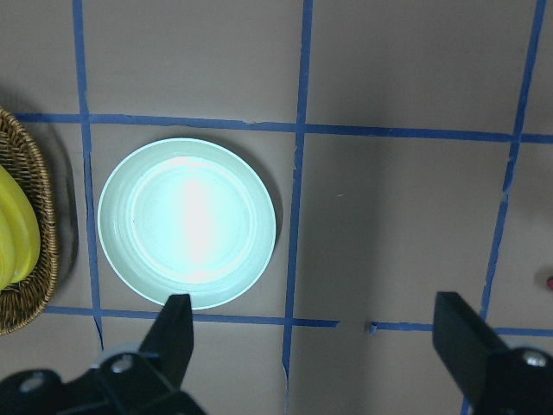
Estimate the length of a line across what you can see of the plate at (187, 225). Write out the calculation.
True size ≈ 19.8 cm
Opposite edges: (98, 223), (275, 223)
Size in the image = 275 - 98 = 177 px
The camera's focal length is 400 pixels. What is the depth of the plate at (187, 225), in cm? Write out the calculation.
Distance from the camera = focal length * true size / size in the image = 400 * 19.8 / 177 = 44.7 cm
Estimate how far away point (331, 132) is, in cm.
44.5
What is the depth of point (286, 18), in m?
0.417
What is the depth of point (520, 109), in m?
0.437
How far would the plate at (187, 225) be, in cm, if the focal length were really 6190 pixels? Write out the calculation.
Distance from the camera = focal length * true size / size in the image = 6190 * 19.8 / 177 = 692.4 cm
